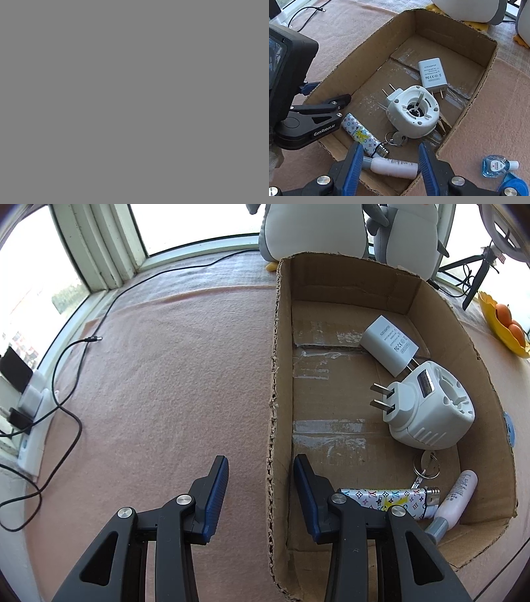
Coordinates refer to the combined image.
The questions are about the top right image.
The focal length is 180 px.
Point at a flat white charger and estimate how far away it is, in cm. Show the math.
Position in the image: (432, 73)
Endpoints: (421, 81), (445, 76)
Size in pixels = √((445 − 421)² + (81 − 76)²) = 25 px
Physical size ≈ 3.5 cm
Depth = focal length × physical size / size in pixels = 180 × 3.5 / 25 = 25.2 cm
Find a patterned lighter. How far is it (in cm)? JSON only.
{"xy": [360, 135], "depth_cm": 23.2}
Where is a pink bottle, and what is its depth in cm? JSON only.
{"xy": [394, 166], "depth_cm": 19.6}
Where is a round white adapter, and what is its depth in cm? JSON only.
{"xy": [413, 112], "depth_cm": 21.3}
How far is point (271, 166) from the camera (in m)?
0.172
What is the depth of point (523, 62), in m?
0.280
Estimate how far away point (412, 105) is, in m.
0.219
